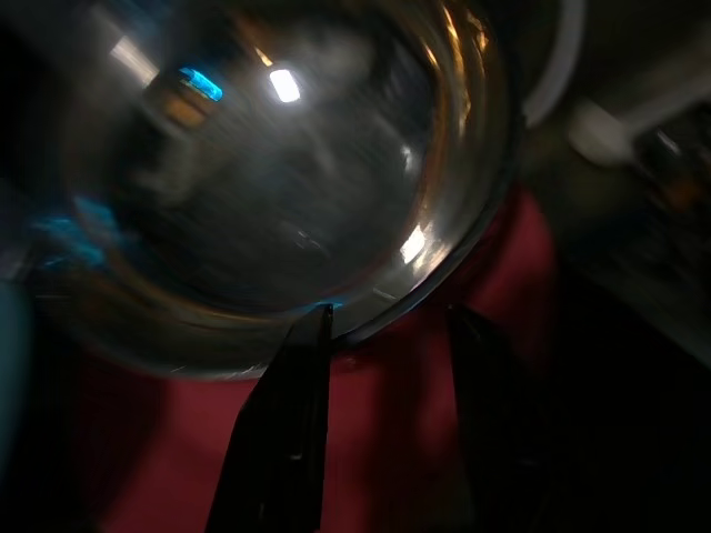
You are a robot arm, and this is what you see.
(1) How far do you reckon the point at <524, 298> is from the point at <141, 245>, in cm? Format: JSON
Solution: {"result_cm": 15.9}
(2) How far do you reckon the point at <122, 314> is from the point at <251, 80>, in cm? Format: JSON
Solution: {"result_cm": 11.1}
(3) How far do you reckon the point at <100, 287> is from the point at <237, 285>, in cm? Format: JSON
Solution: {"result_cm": 4.9}
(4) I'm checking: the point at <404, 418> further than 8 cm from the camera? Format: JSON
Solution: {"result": true}
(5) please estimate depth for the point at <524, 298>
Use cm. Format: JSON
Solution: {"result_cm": 18.4}
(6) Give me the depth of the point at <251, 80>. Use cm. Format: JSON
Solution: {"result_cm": 19.2}
